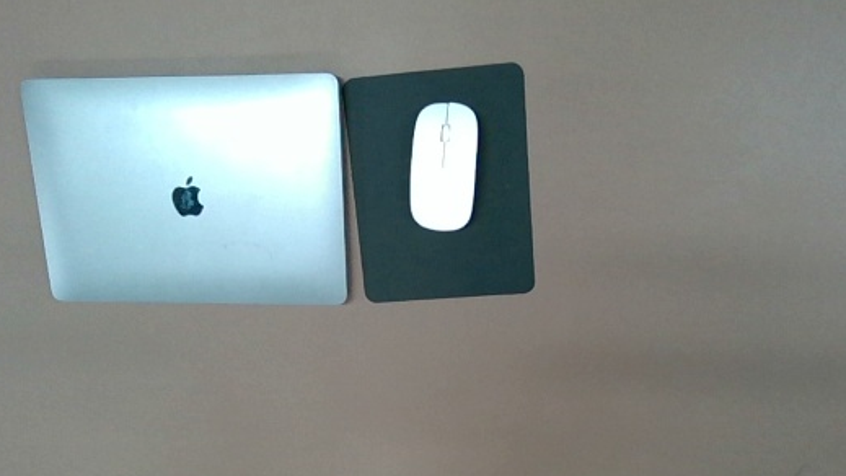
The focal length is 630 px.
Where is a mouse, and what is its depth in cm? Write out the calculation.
Location: (444, 167)
Opposite edges: (439, 231), (448, 104)
Apparent size = sqrt((448 - 439)**2 + (231 - 104)**2) = 127 px
Real size ~ 11.3 cm
Distance = focal length * real size / apparent size = 630 * 11.3 / 127 = 56.1 cm
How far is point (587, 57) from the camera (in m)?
0.554
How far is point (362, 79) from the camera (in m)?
0.570
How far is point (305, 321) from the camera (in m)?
0.626
